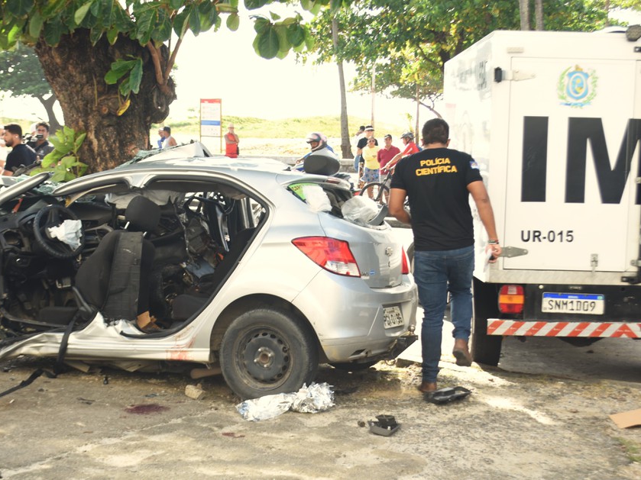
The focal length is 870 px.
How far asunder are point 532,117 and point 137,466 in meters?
3.75

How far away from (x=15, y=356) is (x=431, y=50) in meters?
24.4

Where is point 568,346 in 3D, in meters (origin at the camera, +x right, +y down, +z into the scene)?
(2.52, 1.08, 8.80)

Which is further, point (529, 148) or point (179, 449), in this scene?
point (529, 148)

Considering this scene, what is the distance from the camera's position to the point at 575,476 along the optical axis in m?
4.52

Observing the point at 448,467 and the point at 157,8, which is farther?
the point at 157,8

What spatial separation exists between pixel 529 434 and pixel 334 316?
139 centimetres

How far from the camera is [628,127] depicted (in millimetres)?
6374

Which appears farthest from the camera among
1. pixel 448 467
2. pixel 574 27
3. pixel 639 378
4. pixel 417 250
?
pixel 574 27

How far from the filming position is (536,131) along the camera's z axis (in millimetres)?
6422

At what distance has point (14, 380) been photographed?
6420mm

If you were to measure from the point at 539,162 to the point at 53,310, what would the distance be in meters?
3.73

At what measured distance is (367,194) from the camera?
18672 mm

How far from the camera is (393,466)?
182 inches

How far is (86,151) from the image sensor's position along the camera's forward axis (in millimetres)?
8974

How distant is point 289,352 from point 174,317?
109 cm

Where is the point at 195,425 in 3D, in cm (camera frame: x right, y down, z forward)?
(-77, 114, 539)

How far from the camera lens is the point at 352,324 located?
5.61 meters

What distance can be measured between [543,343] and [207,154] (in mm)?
3979

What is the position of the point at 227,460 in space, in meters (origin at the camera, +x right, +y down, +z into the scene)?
(-0.50, 1.19, 4.72)

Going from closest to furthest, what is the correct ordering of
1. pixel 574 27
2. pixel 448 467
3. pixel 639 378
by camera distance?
pixel 448 467 → pixel 639 378 → pixel 574 27

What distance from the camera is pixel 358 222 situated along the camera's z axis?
613 cm

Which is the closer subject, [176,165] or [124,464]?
[124,464]
